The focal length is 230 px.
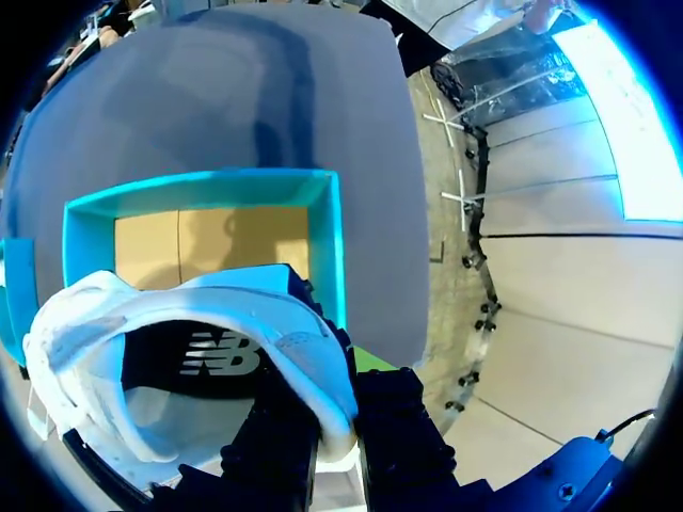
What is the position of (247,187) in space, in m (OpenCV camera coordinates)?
(-0.103, -0.082, 0.227)

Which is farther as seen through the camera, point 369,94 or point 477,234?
point 477,234

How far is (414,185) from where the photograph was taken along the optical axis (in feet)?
1.356

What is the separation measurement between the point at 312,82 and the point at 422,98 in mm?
1502

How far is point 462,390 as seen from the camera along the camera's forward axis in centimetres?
159.5

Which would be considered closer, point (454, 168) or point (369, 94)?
point (369, 94)

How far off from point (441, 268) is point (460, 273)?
207 mm

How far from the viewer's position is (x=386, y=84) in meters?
0.389

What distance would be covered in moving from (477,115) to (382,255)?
1.783 meters

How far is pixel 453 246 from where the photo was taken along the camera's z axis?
1430 mm

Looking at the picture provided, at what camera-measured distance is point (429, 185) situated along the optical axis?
4.426 ft

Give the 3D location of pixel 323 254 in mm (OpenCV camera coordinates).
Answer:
(-18, -8, 268)

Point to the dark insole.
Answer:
(213, 356)

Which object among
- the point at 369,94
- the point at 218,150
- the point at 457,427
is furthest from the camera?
the point at 457,427

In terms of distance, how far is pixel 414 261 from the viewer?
42.0 centimetres

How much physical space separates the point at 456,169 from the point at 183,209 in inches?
67.37

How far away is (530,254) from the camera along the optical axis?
1.003m

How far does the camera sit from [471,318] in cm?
154.5
